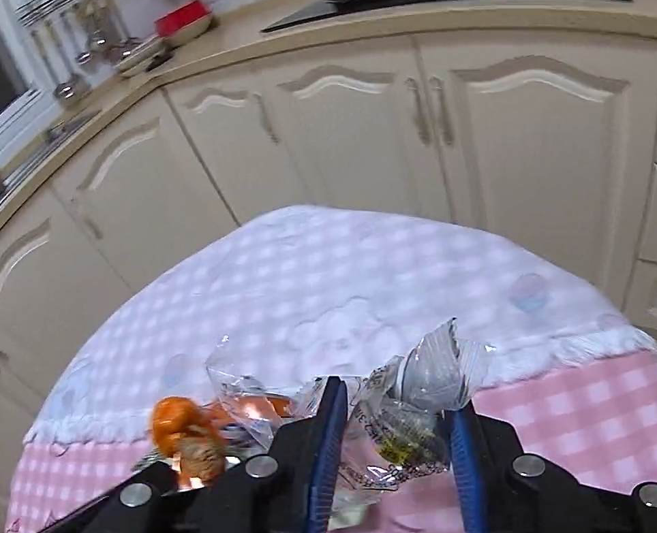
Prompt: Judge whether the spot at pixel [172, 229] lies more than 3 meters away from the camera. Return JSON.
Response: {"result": false}

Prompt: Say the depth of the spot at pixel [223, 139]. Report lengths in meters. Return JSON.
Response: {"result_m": 1.137}

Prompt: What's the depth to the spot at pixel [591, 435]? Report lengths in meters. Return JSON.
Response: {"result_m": 0.177}

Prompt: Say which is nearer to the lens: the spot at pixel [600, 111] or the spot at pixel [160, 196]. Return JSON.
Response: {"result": "spot at pixel [600, 111]"}

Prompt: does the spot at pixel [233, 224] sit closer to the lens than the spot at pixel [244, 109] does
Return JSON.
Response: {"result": false}

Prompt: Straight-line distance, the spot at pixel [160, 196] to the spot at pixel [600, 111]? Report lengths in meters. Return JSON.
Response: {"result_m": 1.146}

